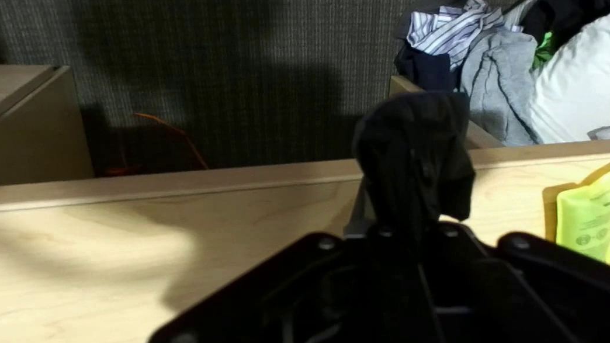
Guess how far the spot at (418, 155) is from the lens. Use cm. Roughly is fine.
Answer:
14 centimetres
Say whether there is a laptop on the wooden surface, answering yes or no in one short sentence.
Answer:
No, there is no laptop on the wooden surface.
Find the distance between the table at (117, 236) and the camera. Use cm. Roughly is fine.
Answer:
26 centimetres
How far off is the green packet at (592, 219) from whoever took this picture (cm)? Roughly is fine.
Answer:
29 centimetres
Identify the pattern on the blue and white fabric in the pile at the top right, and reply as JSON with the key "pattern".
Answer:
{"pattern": "striped"}
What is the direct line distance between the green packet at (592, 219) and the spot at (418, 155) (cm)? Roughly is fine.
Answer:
22 centimetres
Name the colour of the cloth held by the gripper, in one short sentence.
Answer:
The cloth held by the gripper is black.
